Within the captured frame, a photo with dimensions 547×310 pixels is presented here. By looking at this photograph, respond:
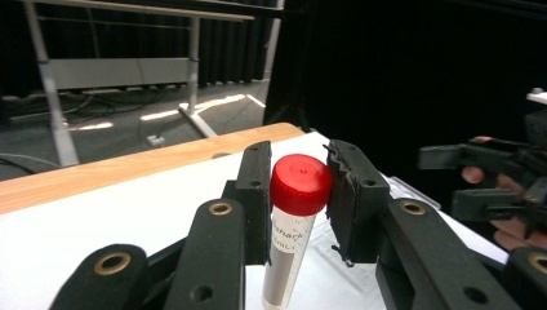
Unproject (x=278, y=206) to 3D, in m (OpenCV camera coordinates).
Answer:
(0.002, 0.017, 0.095)

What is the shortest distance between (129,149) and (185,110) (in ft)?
1.75

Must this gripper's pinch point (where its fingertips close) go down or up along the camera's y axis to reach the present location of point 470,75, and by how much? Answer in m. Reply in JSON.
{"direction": "up", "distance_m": 0.258}

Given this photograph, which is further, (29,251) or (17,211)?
(17,211)

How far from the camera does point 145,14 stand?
1.77m

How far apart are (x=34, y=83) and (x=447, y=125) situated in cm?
223.3

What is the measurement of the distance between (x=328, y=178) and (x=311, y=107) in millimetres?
1475

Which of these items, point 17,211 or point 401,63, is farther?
point 401,63

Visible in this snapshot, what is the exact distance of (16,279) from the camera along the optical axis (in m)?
0.28

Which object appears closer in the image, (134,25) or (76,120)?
(76,120)

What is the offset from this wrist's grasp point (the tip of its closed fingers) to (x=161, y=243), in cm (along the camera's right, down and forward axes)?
(-14.7, 10.2, 23.1)

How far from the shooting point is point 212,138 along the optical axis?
0.61m

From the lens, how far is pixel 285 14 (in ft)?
4.56

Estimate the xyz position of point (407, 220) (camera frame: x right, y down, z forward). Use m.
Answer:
(0.031, 0.015, 0.065)

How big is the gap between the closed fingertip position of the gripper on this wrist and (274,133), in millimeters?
570

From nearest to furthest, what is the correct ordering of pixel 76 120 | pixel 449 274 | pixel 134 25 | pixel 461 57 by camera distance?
pixel 449 274 → pixel 461 57 → pixel 76 120 → pixel 134 25

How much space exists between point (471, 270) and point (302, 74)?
1.49 m

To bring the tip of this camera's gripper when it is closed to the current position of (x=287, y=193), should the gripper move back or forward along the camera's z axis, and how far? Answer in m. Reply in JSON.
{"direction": "back", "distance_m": 0.022}

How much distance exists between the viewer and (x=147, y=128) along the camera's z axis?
1708 mm

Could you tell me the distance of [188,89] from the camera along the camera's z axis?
1810 millimetres

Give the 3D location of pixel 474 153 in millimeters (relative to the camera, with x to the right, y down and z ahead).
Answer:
(207, -2, 285)

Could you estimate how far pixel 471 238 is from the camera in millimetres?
459

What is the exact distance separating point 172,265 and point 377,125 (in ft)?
4.05

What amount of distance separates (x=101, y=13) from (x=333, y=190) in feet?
6.55

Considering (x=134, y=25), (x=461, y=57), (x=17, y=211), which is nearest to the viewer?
(x=17, y=211)

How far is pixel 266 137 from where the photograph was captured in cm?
65.6

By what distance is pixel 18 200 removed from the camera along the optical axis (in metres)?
0.38
